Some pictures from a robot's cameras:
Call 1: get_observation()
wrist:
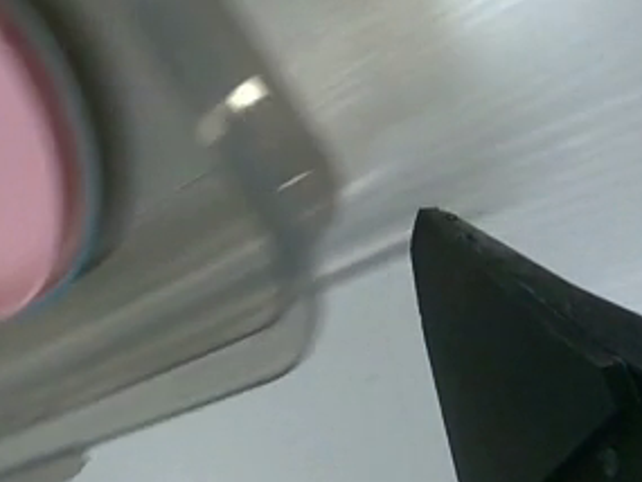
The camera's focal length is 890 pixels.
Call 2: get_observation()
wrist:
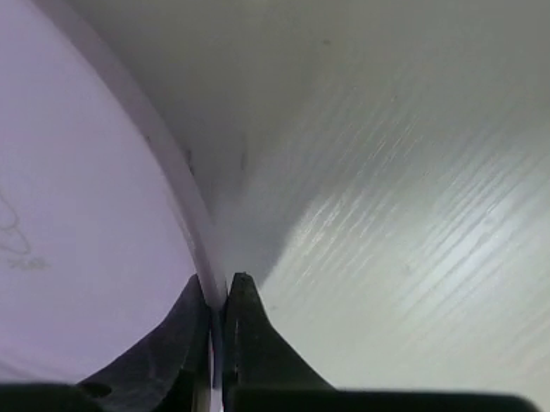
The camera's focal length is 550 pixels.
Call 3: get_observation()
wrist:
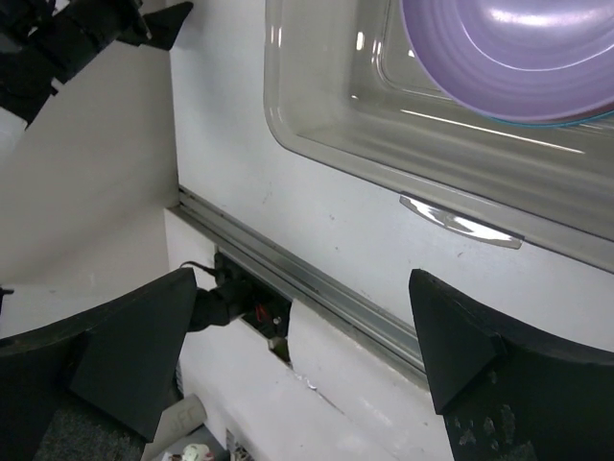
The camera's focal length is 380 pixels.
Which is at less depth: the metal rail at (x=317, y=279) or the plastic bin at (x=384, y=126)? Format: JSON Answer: {"value": "plastic bin"}
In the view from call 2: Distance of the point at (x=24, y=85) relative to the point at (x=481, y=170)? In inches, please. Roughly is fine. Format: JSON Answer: {"value_in": 5}
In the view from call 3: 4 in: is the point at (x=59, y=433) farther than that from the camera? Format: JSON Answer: {"value": false}
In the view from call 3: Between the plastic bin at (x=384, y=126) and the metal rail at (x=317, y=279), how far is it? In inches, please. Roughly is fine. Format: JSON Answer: {"value_in": 9}
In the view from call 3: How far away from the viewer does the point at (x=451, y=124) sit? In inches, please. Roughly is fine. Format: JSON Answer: {"value_in": 13}
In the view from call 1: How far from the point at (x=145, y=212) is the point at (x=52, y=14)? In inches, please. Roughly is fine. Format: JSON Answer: {"value_in": 4}
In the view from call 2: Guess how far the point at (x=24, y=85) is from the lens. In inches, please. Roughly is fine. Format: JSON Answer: {"value_in": 6}
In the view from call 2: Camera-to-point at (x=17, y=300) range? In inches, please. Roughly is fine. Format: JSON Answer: {"value_in": 8}
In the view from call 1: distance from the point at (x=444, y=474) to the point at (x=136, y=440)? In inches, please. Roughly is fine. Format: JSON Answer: {"value_in": 7}
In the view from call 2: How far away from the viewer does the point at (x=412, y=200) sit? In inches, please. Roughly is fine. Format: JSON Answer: {"value_in": 6}
